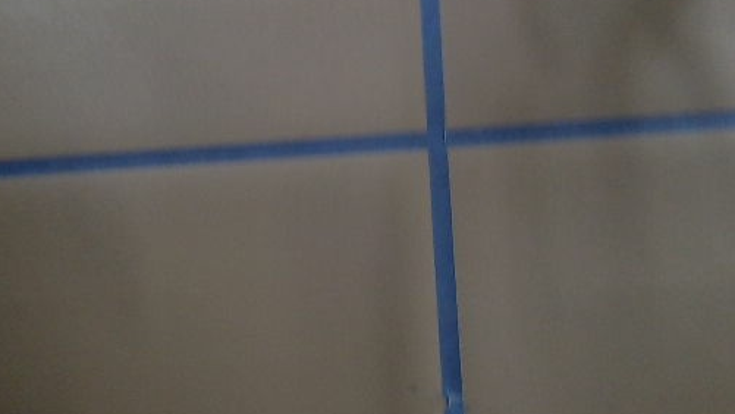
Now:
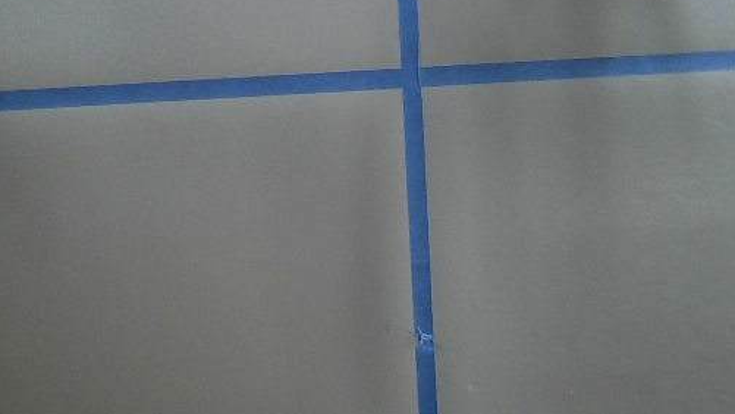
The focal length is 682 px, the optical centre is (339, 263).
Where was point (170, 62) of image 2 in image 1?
[205, 129]
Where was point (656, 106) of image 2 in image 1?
[693, 165]
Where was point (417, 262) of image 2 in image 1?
[444, 323]
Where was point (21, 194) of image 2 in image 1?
[59, 254]
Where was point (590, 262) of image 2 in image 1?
[629, 326]
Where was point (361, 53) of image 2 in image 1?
[387, 118]
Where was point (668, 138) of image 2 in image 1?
[708, 197]
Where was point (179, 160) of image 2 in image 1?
[209, 221]
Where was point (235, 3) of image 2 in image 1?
[267, 74]
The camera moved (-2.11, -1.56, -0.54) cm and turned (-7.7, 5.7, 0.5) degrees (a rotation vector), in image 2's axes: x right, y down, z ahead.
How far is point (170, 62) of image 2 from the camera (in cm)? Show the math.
Same point in image 1: (205, 129)
Lens distortion: small
Without the rotation = (205, 129) rotated by (7.7, -5.7, -0.5) degrees = (125, 27)
Shift in x = 125 − 170 = -45 px
Pixels from centre = 125 − 339 = -214 px
Depth = (focal length × move right − pixels from centre × move ahead) / shift = (682 × (-2.11) − (-214) × (-0.54)) / (-45) = (-1439.02 − 115.56) / (-45) = -1554.58 / (-45) = 34.5 cm
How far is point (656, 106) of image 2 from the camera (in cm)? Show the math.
Same point in image 1: (693, 165)
Lens distortion: small
Without the rotation = (693, 165) rotated by (7.7, -5.7, -0.5) degrees = (618, 73)
Shift in x = 618 − 656 = -38 px
Pixels from centre = 618 − 339 = 279 px
Depth = (focal length × move right − pixels from centre × move ahead) / shift = (682 × (-2.11) − 279 × (-0.54)) / (-38) = (-1439.02 − (-150.66)) / (-38) = -1288.36 / (-38) = 33.9 cm
